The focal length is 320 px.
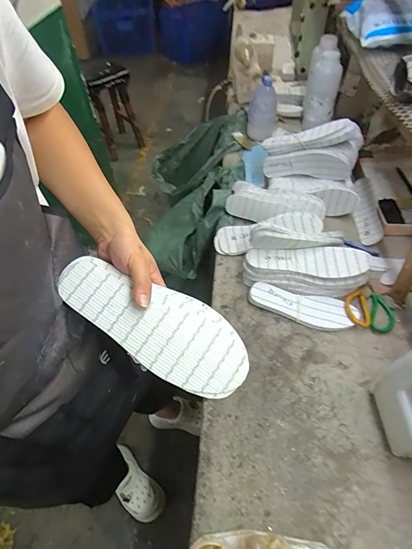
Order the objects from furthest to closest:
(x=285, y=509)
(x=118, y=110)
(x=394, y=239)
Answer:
(x=118, y=110), (x=394, y=239), (x=285, y=509)

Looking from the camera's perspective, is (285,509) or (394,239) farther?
(394,239)

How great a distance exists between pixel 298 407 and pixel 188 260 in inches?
21.74

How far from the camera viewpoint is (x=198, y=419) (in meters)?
1.169

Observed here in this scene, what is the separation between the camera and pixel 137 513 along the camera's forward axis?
1.010 metres

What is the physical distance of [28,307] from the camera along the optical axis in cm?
30.0

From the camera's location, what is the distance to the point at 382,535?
47.5 centimetres

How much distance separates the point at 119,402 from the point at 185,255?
1.721 ft

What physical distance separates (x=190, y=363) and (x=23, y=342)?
0.170 metres

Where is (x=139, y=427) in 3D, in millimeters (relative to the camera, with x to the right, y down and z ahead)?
(-244, 566, 1190)

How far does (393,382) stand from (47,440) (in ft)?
1.640

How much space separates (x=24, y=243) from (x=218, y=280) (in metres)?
0.538

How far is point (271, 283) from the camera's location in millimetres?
733

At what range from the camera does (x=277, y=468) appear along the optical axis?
0.533 metres

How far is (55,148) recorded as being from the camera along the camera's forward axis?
0.402 metres

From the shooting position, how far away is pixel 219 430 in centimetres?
57.3

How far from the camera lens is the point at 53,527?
1036mm

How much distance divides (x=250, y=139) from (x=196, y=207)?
0.323 m

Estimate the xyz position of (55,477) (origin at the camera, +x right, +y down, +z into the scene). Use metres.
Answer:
(-0.231, 0.312, 0.494)

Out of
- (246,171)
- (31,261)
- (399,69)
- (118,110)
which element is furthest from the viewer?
(118,110)

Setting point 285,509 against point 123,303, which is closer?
point 123,303

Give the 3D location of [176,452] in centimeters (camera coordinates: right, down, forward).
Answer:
(-10.6, 63.0, 114.0)

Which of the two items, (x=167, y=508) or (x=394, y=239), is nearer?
(x=394, y=239)
